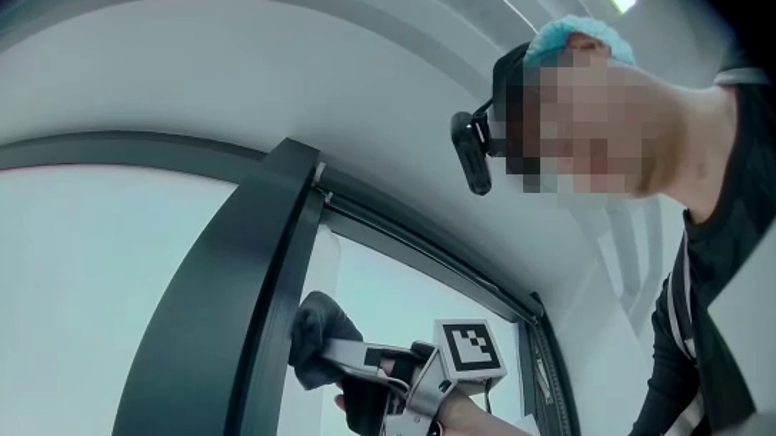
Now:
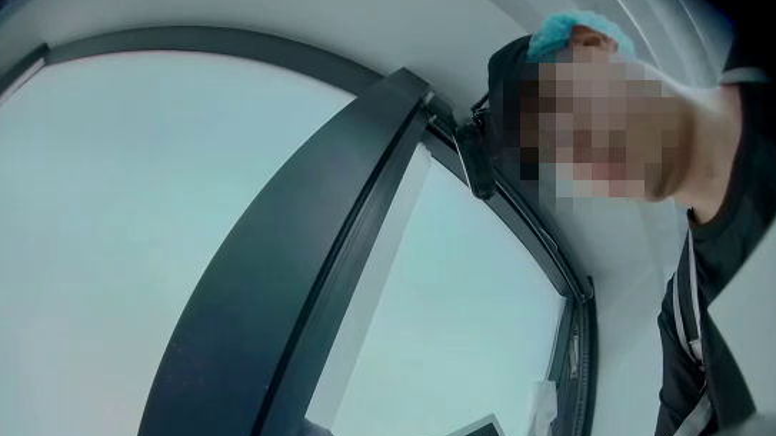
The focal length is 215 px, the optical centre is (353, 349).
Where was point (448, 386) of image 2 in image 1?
out of view
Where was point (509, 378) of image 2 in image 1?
out of view
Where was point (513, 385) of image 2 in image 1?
out of view
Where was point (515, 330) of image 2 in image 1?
hidden
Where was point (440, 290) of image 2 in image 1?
hidden
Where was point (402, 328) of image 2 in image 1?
out of view
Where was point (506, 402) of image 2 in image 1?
out of view
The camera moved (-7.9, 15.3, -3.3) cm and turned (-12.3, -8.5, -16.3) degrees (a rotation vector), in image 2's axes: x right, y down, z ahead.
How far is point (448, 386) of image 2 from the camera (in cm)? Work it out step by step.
Same point in image 1: out of view, so can't triangulate
Estimated depth ≈ 45.5 cm
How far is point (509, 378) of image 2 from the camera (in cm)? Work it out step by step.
Same point in image 1: out of view, so can't triangulate
Estimated depth ≈ 52.3 cm
